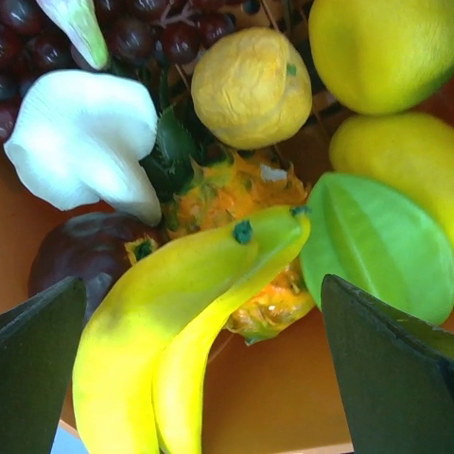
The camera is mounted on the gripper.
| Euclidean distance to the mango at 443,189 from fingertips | 11.2 centimeters. |
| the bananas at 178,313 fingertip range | 1.6 centimeters. |
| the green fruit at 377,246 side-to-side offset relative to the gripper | Right: 7.5 centimeters. |
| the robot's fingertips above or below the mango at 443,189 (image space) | Below. |
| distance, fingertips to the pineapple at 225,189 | 7.6 centimeters. |
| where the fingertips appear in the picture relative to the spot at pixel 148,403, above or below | Above. |
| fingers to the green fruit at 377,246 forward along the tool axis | 2.3 centimeters. |
